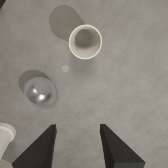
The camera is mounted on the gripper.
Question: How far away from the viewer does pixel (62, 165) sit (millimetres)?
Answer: 584

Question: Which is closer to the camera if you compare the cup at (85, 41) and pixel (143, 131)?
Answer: cup at (85, 41)

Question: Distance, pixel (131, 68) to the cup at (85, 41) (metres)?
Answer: 0.16

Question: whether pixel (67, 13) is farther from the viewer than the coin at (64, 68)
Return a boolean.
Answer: False

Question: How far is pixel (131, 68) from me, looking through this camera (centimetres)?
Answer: 37

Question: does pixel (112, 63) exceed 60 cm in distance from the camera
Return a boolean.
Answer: False

